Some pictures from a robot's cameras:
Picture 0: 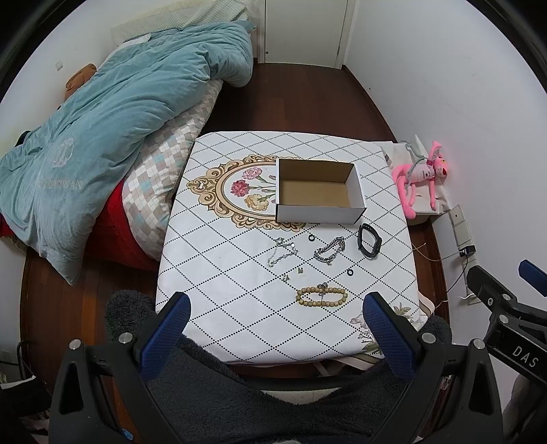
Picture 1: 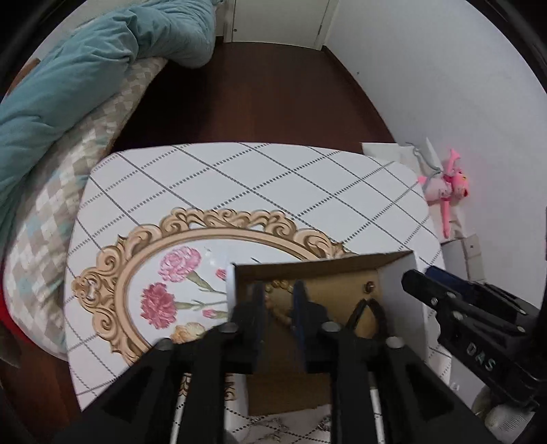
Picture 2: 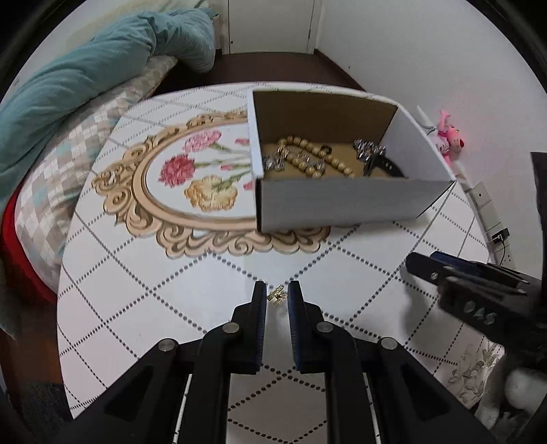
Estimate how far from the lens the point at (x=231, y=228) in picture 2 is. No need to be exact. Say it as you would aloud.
One hundred eighty millimetres.

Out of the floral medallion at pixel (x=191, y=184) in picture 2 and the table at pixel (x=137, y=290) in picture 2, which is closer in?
The table.

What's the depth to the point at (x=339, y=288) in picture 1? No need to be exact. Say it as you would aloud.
Two hundred twenty-two millimetres.

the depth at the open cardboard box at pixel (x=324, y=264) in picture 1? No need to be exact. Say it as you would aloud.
One hundred seventy-two millimetres.

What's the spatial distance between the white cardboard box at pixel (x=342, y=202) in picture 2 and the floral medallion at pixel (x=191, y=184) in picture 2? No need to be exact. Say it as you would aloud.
One hundred forty-five millimetres.

